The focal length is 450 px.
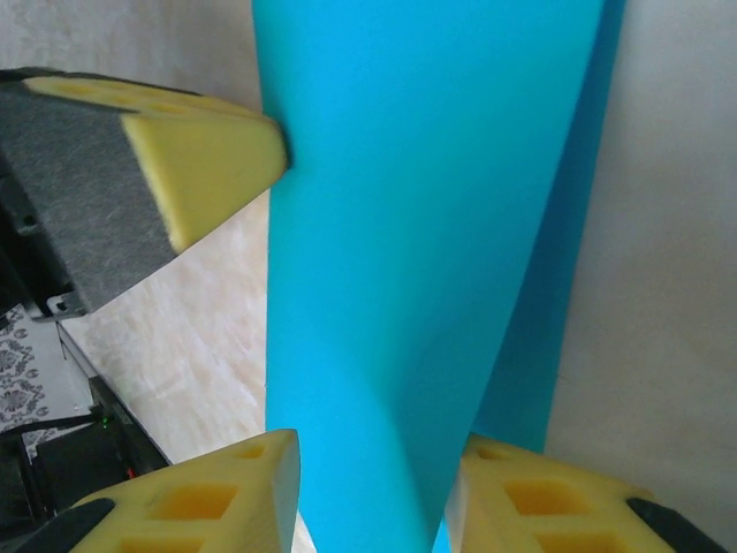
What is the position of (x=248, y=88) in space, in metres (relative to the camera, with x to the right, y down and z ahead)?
(-0.038, -0.061, 0.142)

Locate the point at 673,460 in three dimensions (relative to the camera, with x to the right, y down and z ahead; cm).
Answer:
(5.1, 3.0, 7.5)

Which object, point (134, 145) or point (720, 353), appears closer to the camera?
point (720, 353)

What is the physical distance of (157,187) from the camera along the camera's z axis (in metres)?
0.11

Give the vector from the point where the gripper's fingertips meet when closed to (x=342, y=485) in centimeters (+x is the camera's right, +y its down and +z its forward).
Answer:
(-0.9, 3.0, 5.1)

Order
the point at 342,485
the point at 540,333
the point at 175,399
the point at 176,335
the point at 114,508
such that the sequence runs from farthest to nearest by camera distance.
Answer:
the point at 175,399 → the point at 176,335 → the point at 342,485 → the point at 540,333 → the point at 114,508

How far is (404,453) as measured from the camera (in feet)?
0.38

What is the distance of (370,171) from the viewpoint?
4.28 inches

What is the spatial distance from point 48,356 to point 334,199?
0.67 metres

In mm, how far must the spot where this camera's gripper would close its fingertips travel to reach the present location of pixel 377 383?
30

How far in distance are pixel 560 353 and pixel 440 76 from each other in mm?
58

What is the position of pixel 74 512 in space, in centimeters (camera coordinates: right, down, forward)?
(-4.0, 3.2, 6.2)

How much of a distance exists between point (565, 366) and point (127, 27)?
9.00 inches

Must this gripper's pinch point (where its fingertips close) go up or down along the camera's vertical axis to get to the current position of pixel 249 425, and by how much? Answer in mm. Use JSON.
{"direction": "down", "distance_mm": 29}

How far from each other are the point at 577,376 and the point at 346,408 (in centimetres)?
7.2

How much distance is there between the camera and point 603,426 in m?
0.08

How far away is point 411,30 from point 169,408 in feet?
0.91

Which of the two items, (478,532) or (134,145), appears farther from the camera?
(134,145)

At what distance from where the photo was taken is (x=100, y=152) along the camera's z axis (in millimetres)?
104

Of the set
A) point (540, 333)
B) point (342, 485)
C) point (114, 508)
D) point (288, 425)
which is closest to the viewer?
point (114, 508)

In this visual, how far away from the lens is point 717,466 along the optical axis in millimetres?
70

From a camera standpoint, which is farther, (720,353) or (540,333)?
(540,333)

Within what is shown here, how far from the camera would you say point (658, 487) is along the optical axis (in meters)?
0.08

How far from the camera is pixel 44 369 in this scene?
2.031 ft

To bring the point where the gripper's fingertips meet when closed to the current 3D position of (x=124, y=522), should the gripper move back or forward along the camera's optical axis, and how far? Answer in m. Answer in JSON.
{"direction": "back", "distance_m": 0.034}

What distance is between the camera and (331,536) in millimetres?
155
